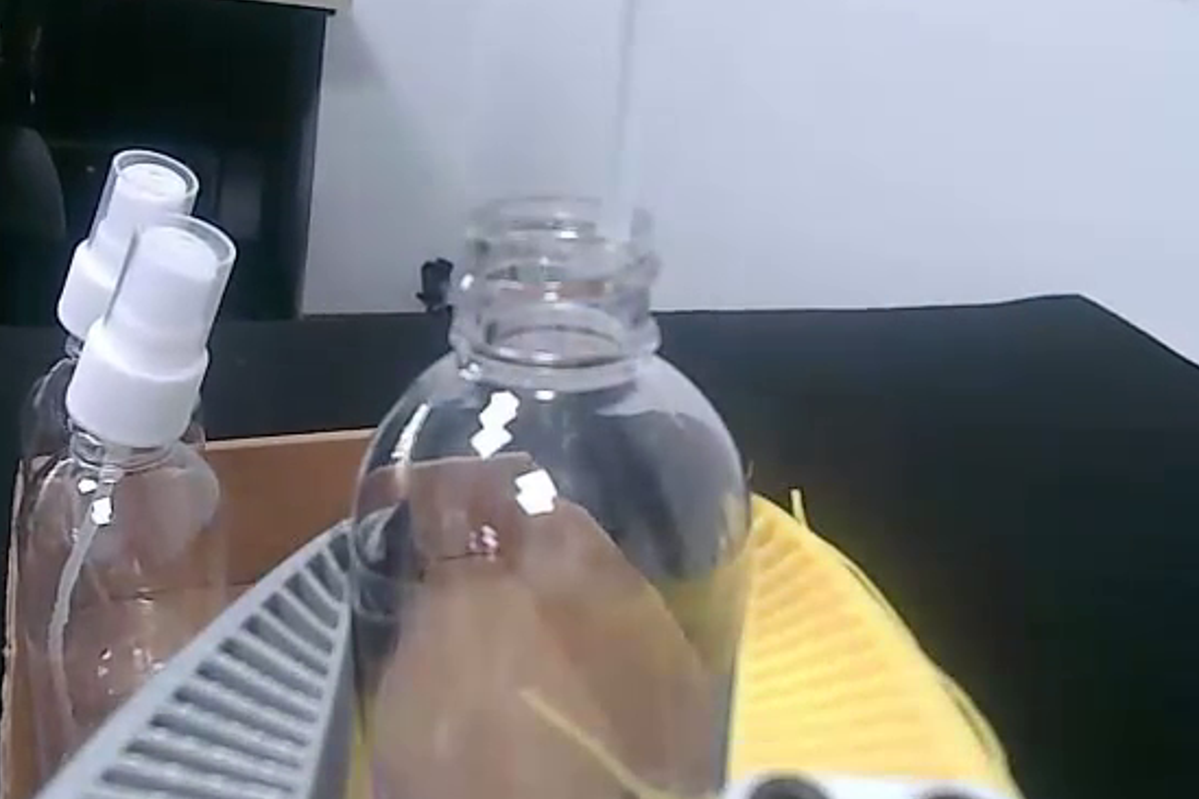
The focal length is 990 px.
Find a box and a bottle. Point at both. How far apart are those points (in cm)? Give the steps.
Box: at (287, 485), depth: about 29.3 cm
Bottle: at (553, 518), depth: about 9.5 cm
Gap in the image plane: about 8.1 cm
Depth gap = 29.3 - 9.5 = 19.8 cm
Straight-line distance = sqrt(gap in the image plane^2 + depth gap^2) = sqrt(8.1^2 + 19.8^2) = 21.4 cm
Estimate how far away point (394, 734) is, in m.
0.101
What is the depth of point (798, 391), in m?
0.545
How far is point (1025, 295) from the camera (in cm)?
81.7
